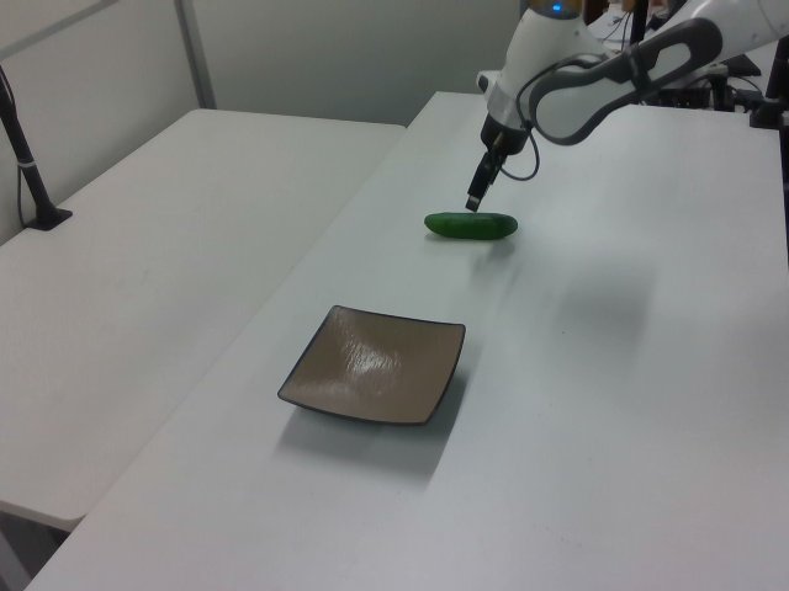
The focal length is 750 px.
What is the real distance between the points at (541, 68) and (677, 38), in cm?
21.6
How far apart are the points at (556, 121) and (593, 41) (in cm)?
15.1
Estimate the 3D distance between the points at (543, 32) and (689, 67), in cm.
21.9
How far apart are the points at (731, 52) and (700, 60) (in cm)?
4.2
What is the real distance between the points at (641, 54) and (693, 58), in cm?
6.2
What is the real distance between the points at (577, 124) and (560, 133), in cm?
2.7
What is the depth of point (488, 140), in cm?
120.8
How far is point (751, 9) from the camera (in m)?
0.893
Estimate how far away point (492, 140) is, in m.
1.202
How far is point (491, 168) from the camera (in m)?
1.201
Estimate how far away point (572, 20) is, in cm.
105.4
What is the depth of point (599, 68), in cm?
98.2
